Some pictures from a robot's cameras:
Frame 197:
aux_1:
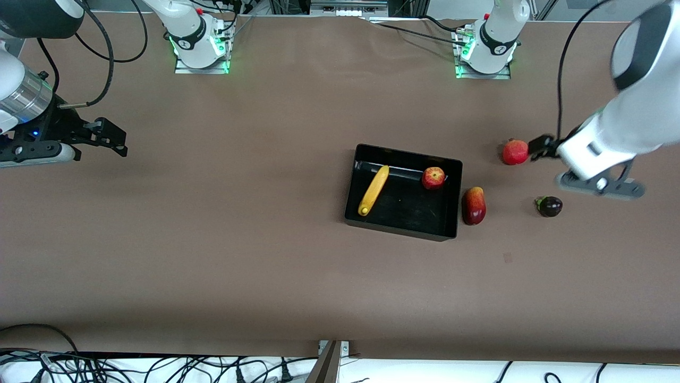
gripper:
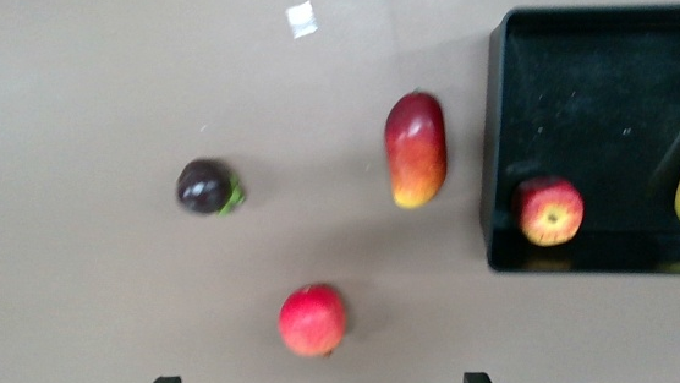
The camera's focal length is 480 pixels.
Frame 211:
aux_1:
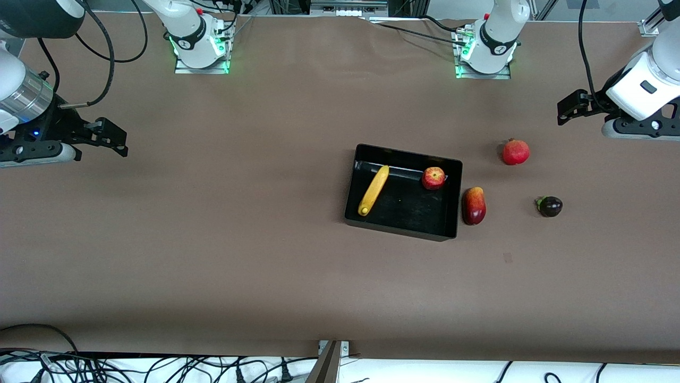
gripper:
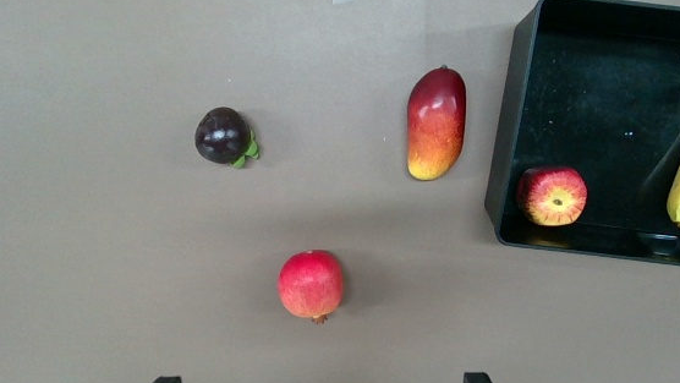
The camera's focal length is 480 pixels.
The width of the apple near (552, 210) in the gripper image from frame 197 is 64 mm.
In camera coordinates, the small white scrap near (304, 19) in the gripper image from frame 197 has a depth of 491 mm.
